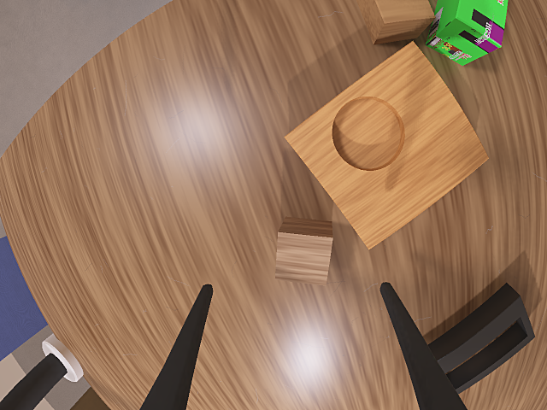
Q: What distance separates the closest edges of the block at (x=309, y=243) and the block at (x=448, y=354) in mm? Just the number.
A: 127
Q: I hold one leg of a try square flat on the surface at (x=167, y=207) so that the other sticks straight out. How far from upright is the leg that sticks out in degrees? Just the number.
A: 0
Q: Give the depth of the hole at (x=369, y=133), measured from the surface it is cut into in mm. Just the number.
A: 10
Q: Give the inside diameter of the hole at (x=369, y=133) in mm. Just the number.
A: 42
